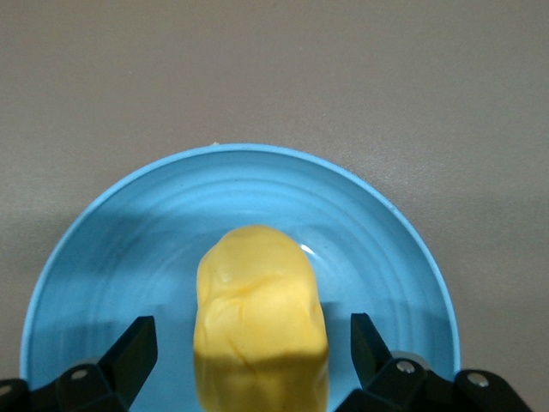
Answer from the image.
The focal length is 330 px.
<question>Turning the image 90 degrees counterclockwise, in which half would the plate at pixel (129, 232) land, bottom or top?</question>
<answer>Bottom.</answer>
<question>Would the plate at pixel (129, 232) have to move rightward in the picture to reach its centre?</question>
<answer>Yes.</answer>
